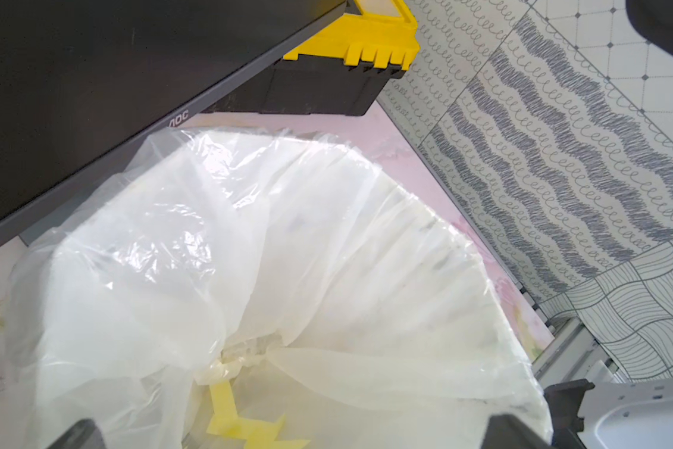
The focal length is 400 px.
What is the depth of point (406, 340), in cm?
26.3
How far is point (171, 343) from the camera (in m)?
0.185
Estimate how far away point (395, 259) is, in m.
0.263
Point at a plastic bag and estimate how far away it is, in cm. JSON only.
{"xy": [253, 262], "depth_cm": 23.1}
